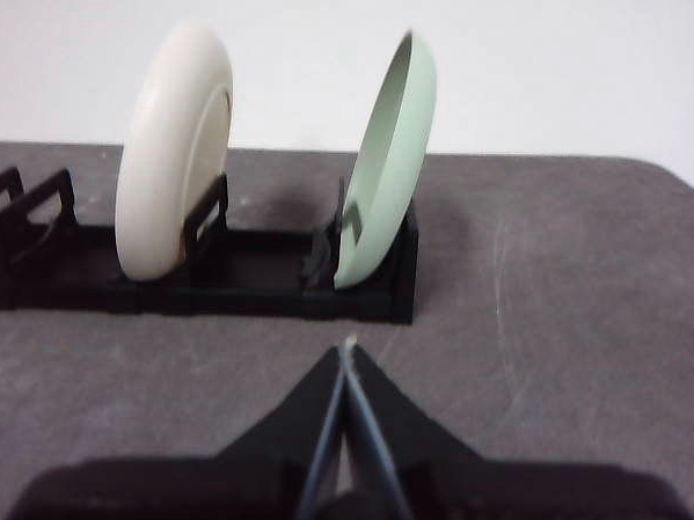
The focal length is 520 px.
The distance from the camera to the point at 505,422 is 12.5 inches.
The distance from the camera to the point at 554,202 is 24.1 inches.
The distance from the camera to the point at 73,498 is 2.1 inches.
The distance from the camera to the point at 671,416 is 12.7 inches.
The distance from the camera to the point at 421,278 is 18.1 inches.
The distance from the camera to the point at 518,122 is 28.8 inches.
